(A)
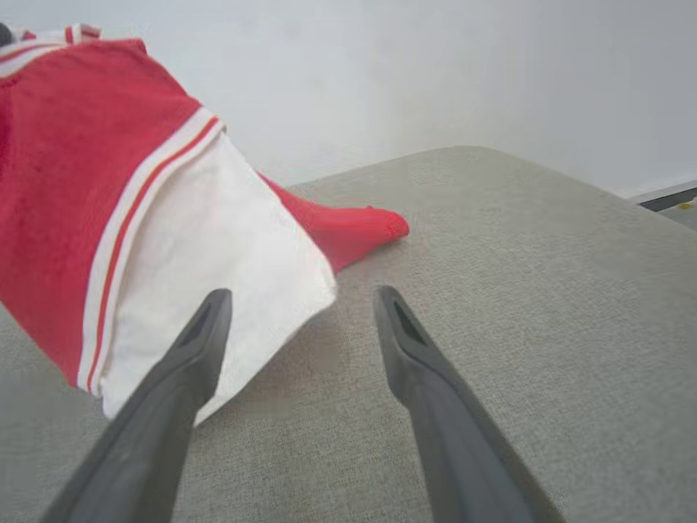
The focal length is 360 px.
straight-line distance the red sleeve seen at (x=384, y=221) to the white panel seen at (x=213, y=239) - 14.1 centimetres
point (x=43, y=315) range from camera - 18.0 centimetres
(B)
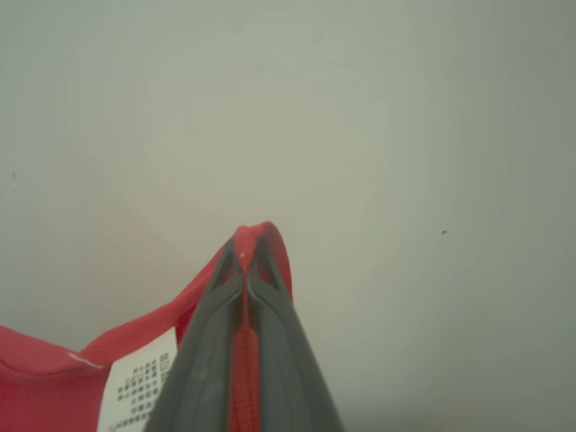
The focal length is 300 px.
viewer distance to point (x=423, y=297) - 47.2 centimetres
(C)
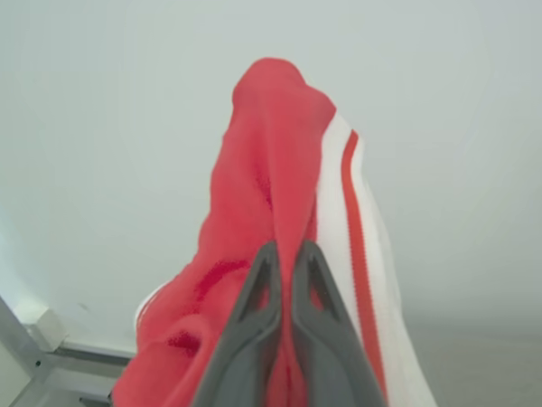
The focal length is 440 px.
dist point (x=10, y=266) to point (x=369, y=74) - 74.4 centimetres
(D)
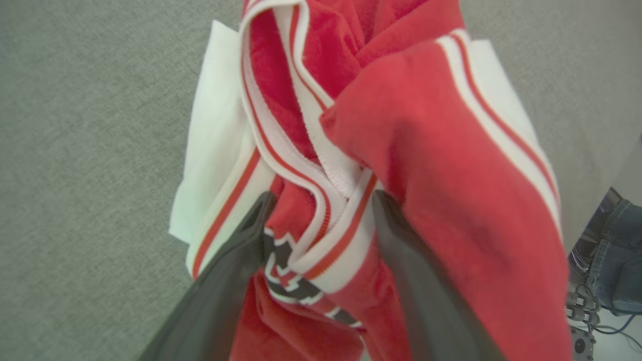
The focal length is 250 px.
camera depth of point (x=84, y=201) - 11.2 centimetres
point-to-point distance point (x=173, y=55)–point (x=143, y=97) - 2.9 centimetres
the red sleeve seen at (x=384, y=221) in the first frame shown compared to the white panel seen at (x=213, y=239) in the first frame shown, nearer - the white panel
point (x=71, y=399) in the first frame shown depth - 20.5 centimetres
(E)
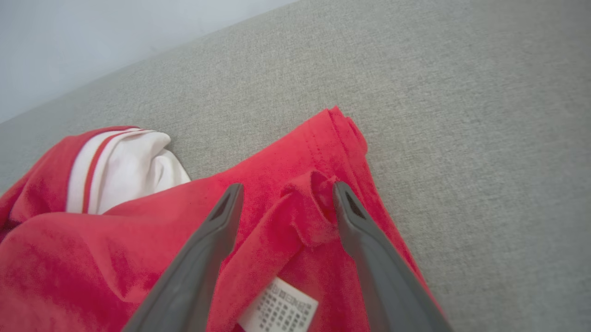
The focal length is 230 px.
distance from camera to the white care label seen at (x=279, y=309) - 9.3 centimetres
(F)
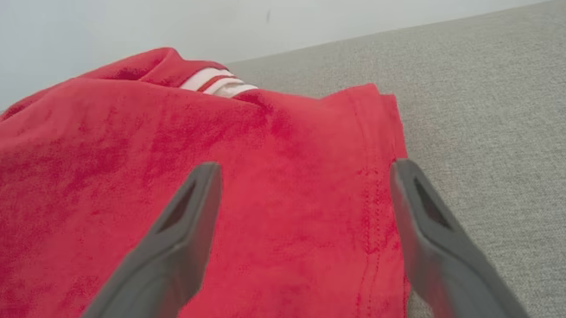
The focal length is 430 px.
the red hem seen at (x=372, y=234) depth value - 20.2 centimetres
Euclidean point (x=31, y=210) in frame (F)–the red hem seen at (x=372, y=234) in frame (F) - 17.8 centimetres
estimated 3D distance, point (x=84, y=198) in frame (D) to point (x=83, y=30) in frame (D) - 9.9 centimetres
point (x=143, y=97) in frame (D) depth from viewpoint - 12.5 centimetres
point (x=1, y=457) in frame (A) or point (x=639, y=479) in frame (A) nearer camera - point (x=639, y=479) in frame (A)
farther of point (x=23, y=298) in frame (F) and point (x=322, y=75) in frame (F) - point (x=322, y=75) in frame (F)
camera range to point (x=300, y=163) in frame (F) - 24.4 centimetres
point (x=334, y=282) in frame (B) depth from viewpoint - 48.2 centimetres
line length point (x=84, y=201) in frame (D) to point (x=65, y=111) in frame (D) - 5.0 centimetres
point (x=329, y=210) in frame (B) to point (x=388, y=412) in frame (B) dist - 37.1 centimetres
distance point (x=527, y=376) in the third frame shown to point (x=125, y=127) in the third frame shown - 55.0 centimetres
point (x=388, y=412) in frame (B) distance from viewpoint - 50.2 centimetres
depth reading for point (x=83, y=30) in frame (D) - 12.7 centimetres
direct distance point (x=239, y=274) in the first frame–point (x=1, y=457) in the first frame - 18.1 centimetres
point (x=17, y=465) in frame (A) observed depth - 17.4 centimetres
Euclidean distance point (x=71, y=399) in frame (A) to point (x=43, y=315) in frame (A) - 6.5 centimetres
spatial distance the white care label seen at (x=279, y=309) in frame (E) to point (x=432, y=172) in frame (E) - 11.2 centimetres
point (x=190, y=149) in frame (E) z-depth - 17.9 centimetres
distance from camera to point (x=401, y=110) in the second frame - 42.3 centimetres
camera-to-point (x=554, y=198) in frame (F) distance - 19.1 centimetres
